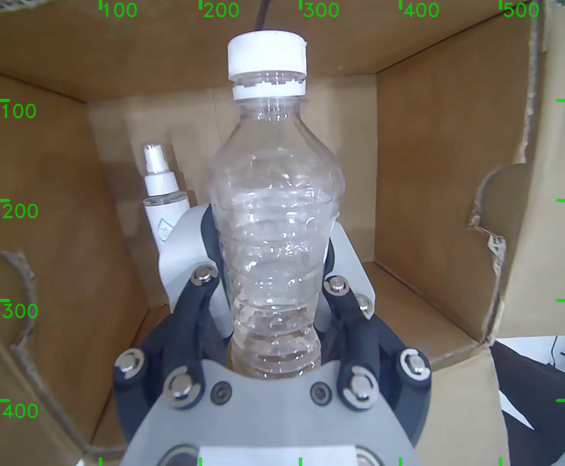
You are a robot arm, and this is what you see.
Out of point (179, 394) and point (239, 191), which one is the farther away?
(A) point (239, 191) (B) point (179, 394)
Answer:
A
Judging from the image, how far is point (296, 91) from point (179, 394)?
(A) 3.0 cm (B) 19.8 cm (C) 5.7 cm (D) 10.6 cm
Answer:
D
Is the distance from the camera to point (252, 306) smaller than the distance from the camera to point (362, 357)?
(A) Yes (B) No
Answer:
B
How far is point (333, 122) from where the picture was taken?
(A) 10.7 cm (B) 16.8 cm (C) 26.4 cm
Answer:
C
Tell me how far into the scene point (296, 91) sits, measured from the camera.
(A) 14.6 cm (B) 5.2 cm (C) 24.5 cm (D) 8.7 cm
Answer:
D
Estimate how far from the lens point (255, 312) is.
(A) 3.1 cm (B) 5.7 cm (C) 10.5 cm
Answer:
C
